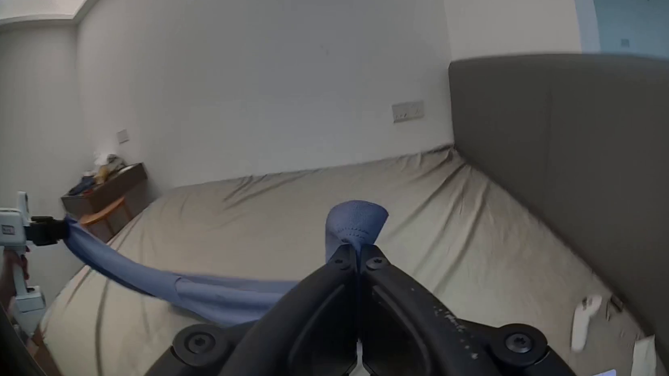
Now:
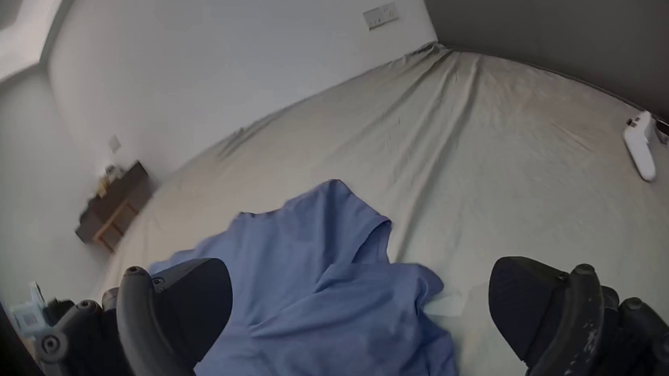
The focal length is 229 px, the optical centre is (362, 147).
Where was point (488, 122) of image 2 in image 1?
[474, 273]
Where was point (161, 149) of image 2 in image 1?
[167, 163]
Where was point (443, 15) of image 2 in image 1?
[465, 128]
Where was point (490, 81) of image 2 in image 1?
[489, 223]
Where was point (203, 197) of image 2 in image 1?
[210, 248]
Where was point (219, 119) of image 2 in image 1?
[232, 160]
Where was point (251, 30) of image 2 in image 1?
[284, 90]
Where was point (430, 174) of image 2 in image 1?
hidden
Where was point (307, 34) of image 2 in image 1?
[336, 111]
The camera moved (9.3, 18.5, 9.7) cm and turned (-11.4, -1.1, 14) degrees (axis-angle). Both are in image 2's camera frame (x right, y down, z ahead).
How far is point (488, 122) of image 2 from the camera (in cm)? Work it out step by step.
Match in image 1: (474, 273)
Lens distortion: too large to triangulate
Depth: about 40.5 cm
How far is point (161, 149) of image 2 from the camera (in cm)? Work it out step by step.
Match in image 1: (167, 163)
Lens distortion: too large to triangulate
Depth: about 123.4 cm
